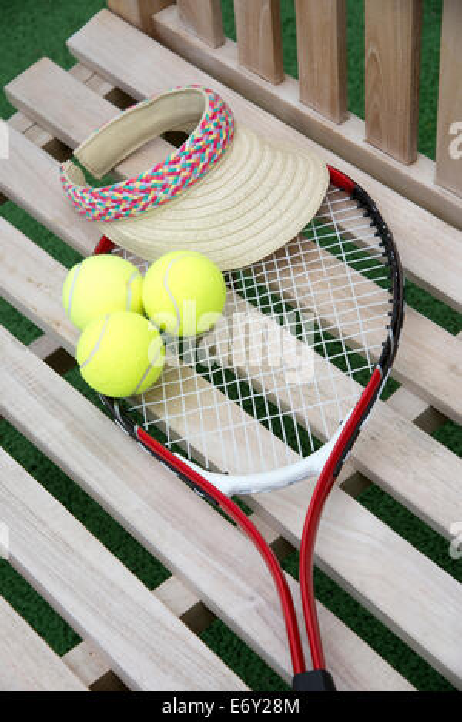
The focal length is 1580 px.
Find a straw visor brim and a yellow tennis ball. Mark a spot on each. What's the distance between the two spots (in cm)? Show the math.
Straw visor brim: pixel (231, 205), depth: about 131.4 cm
Yellow tennis ball: pixel (120, 354), depth: about 121.5 cm
Offset in the image plane: about 15.1 cm
Depth offset = 131.4 - 121.5 = 9.9 cm
Straight-line distance = sqrt(offset in the image plane^2 + depth offset^2) = sqrt(15.1^2 + 9.9^2) = 18.1 cm
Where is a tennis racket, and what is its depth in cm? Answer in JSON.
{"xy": [281, 381], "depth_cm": 125.8}
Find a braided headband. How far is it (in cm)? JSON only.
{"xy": [134, 136], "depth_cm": 138.0}
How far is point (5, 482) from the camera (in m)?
1.28
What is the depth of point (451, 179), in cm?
130.6
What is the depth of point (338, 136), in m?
1.37
